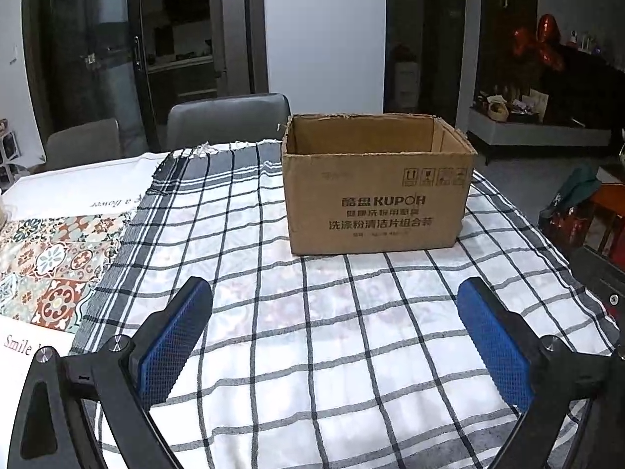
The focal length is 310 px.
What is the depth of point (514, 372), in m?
0.062
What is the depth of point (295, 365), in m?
0.266
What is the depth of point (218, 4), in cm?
135.5
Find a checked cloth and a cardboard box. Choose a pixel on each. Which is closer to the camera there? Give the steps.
Checked cloth: at (338, 328), depth ≈ 30.7 cm
Cardboard box: at (378, 187), depth ≈ 34.9 cm
Depths: 30.7 < 34.9
Closer: checked cloth
